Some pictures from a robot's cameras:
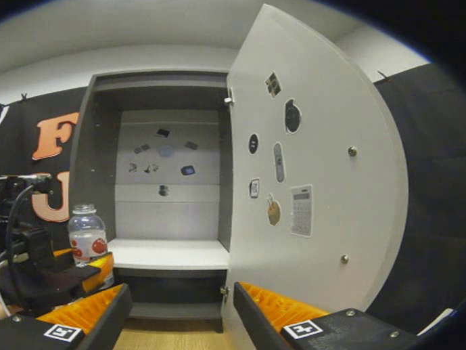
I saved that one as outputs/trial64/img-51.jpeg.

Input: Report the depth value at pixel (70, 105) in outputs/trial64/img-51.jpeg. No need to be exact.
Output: 89 cm
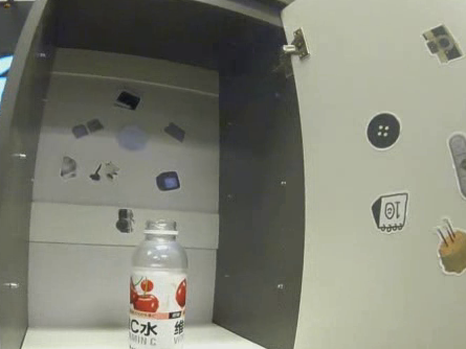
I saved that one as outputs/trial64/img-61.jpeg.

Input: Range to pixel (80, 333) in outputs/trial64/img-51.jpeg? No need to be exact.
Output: 5 cm
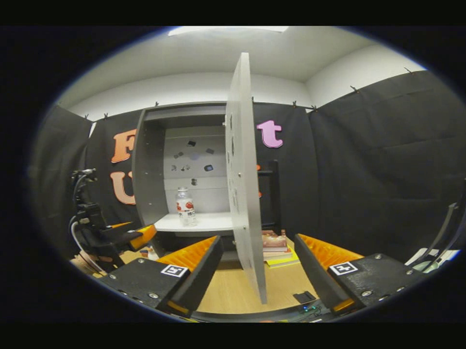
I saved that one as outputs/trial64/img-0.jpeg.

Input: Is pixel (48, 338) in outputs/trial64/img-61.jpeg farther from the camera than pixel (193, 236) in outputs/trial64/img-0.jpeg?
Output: No
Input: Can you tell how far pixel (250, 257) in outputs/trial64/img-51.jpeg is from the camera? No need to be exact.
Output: 37 cm
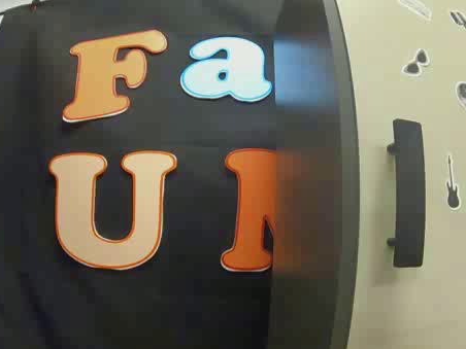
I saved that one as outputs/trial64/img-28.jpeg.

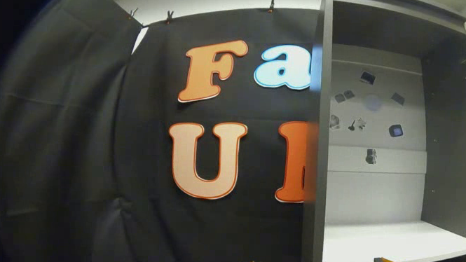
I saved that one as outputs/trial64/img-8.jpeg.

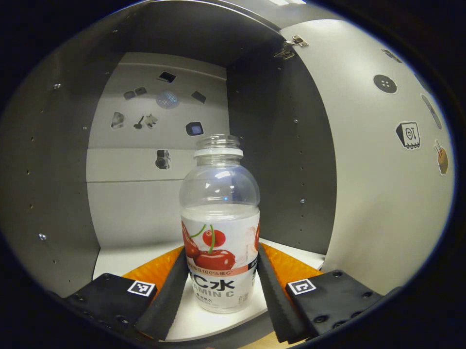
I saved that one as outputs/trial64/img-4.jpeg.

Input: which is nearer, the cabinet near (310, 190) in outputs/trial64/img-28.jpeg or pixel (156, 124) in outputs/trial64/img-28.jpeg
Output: The cabinet near (310, 190) in outputs/trial64/img-28.jpeg
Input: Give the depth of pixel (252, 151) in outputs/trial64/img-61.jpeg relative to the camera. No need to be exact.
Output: 58 cm
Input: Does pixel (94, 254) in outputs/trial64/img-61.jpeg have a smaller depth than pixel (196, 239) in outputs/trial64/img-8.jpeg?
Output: Yes
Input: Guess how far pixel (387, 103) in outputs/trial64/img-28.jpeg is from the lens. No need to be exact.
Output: 30 cm
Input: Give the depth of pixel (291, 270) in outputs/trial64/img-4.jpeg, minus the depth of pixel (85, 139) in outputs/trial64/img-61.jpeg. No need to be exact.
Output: -49 cm
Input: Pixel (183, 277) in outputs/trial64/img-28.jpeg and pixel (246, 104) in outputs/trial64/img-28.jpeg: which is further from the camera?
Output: Pixel (246, 104) in outputs/trial64/img-28.jpeg
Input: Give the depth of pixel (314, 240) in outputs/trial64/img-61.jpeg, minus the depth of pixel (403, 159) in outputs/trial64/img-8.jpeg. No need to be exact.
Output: -8 cm
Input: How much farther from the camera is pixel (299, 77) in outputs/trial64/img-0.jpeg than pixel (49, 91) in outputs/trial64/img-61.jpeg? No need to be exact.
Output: 118 cm
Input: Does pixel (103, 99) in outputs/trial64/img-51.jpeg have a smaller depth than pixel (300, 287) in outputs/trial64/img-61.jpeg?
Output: No
